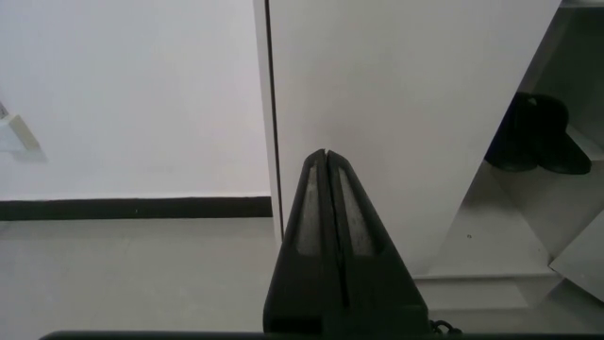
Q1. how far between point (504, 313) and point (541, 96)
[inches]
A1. around 18.3 inches

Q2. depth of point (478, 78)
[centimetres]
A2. around 31.4 centimetres

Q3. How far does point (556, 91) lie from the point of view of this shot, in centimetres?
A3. around 59.0 centimetres

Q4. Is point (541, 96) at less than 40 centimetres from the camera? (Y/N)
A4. N

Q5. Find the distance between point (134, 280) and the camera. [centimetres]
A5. around 73.6 centimetres

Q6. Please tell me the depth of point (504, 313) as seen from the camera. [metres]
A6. around 0.681 metres

